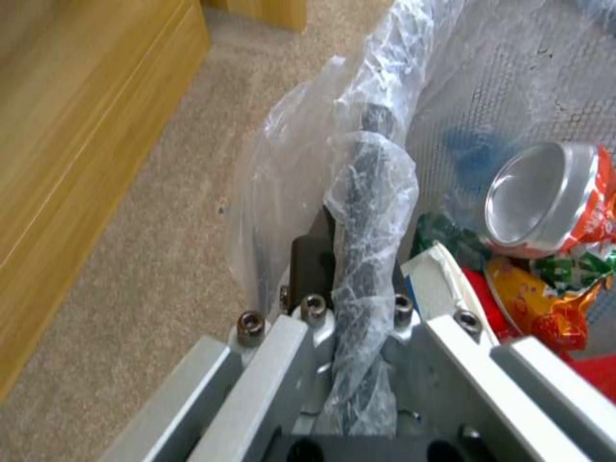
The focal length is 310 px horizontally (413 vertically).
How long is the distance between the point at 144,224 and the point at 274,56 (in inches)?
12.08

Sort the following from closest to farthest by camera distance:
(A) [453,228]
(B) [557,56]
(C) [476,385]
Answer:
(C) [476,385]
(B) [557,56]
(A) [453,228]

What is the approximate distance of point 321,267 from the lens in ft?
0.377

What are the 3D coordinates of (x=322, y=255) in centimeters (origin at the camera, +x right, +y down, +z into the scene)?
(0.6, 0.6, 11.7)

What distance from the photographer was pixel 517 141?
0.182 metres

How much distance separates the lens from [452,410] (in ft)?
0.261

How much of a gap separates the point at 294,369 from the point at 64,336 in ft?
1.384

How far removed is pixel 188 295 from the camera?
393mm

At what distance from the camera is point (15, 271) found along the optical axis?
1.104 ft

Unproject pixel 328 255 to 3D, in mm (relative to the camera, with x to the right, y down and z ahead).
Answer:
(8, 6, 117)

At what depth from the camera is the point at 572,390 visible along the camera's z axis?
0.223ft

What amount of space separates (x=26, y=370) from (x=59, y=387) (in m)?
0.047

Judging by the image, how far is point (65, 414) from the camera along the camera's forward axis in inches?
13.58

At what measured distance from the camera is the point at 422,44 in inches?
4.70

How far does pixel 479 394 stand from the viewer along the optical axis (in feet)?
0.226

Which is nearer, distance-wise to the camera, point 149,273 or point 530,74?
point 530,74

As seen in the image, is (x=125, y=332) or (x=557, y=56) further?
(x=125, y=332)

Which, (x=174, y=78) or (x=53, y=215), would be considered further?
(x=174, y=78)

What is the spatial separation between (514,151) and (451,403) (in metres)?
0.154

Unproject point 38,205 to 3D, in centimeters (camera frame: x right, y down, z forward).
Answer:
(-30.6, -2.5, 35.1)

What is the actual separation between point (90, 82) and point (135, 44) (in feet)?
0.243

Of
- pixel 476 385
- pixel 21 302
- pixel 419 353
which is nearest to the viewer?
pixel 476 385

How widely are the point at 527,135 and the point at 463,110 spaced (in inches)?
1.49
